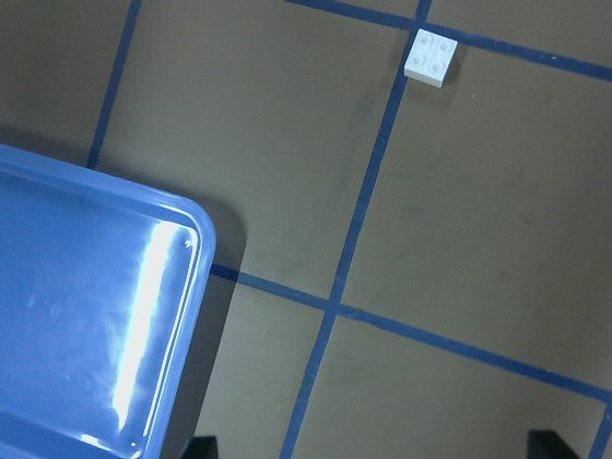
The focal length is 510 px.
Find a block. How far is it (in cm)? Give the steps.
Pixel: (431, 55)
Edge pixels: (421, 80), (438, 35)
Size in pixels = √((438 - 421)² + (80 - 35)²) = 48 px
Actual size ≈ 3.5 cm
Distance from the camera = focal length · actual size / size in pixels = 510 · 3.5 / 48 = 37.2 cm
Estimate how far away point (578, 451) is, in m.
0.410
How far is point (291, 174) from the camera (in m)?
0.431
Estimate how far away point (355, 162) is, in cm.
42.4
